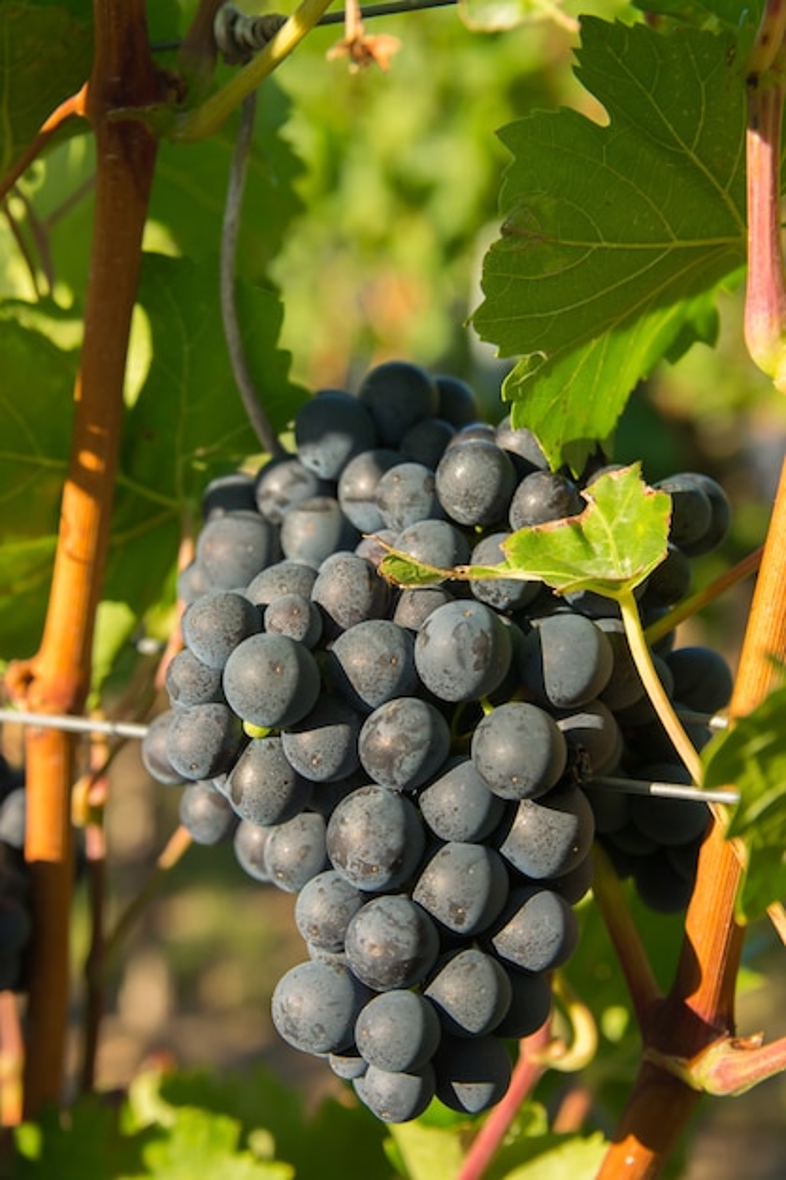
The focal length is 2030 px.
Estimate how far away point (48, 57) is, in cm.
41.3
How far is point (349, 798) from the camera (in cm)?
34.5
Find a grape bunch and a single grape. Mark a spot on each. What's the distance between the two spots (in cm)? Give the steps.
Grape bunch: at (415, 730), depth ≈ 33.9 cm
Single grape: at (519, 751), depth ≈ 33.4 cm
Offset across the image ≈ 1.7 cm
Depth offset = 33.9 - 33.4 = 0.5 cm
Distance = √(offset across the image² + depth offset²) = √(1.7² + 0.5²) = 1.8 cm
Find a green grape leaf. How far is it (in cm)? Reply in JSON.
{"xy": [617, 229], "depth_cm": 37.5}
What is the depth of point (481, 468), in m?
0.362
